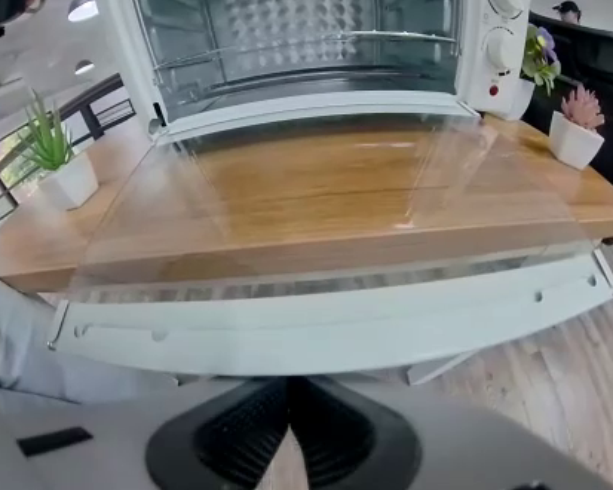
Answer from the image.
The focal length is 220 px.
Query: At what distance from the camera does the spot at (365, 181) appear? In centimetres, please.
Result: Somewhere near 14.0 centimetres.
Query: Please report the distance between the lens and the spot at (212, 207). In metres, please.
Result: Close to 0.136 metres.
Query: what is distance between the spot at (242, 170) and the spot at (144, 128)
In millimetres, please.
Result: About 142 millimetres apart.
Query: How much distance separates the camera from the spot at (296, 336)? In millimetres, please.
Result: I'd say 88 millimetres.
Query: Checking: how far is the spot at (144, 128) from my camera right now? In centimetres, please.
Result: Close to 19.2 centimetres.
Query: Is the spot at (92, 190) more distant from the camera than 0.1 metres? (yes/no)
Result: Yes.
